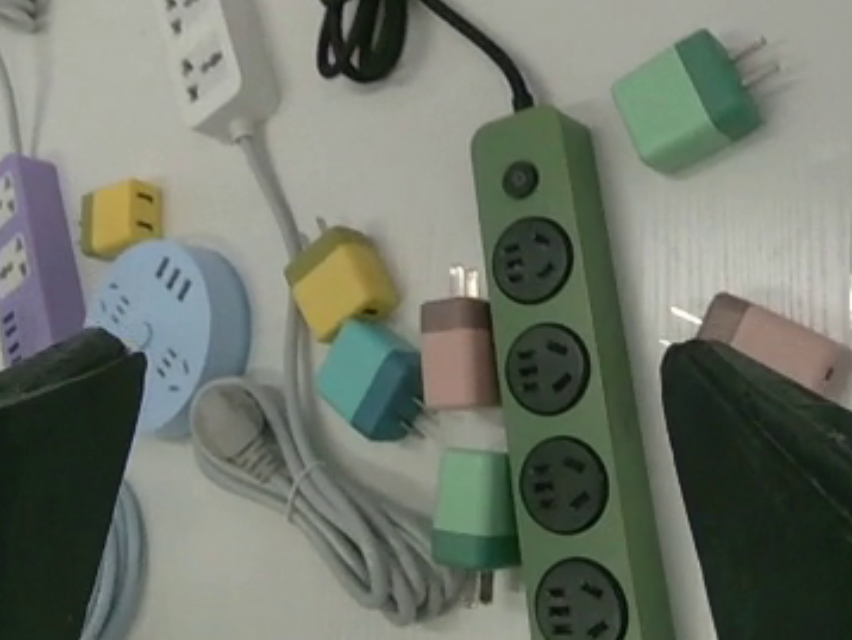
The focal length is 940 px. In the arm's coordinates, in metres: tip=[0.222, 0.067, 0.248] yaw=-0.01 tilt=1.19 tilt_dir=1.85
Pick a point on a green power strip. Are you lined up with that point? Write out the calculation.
Green power strip: pixel (593, 567)
Going straight down, the gripper lands at: (790, 399)
Error right in the image ~ -0.067 m
Error up in the image ~ -0.061 m
Image right, in the arm's axes = (cos(yaw), sin(yaw)) = (cos(-0.01), sin(-0.01)) = (1.000, -0.010)
Image up, in the arm's axes = (-sin(yaw), cos(yaw)) = (0.010, 1.000)
Move = error right * image right + error up * image up = -0.067 * (1.000, -0.010) + (-0.061) * (0.010, 1.000) = (-0.068, -0.060) m
Target = tip + move = (0.222, 0.067) + (-0.068, -0.060) = (0.154, 0.007) m
Length of the move = sqrt((-0.068)**2 + (-0.060)**2) = 0.091 m
Lined up (within 0.02 m)? 0.091 >= 0.02, so no
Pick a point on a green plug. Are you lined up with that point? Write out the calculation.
Green plug: pixel (684, 103)
Going straight down, the gripper lands at: (790, 399)
Error right in the image ~ -0.025 m
Error up in the image ~ 0.113 m
Image right, in the arm's axes = (cos(yaw), sin(yaw)) = (cos(-0.01), sin(-0.01)) = (1.000, -0.010)
Image up, in the arm's axes = (-sin(yaw), cos(yaw)) = (0.010, 1.000)
Move = error right * image right + error up * image up = -0.025 * (1.000, -0.010) + 0.113 * (0.010, 1.000) = (-0.024, 0.113) m
Target = tip + move = (0.222, 0.067) + (-0.024, 0.113) = (0.198, 0.180) m
Length of the move = sqrt((-0.024)**2 + 0.113**2) = 0.116 m
Lined up (within 0.02 m)? 0.116 >= 0.02, so no
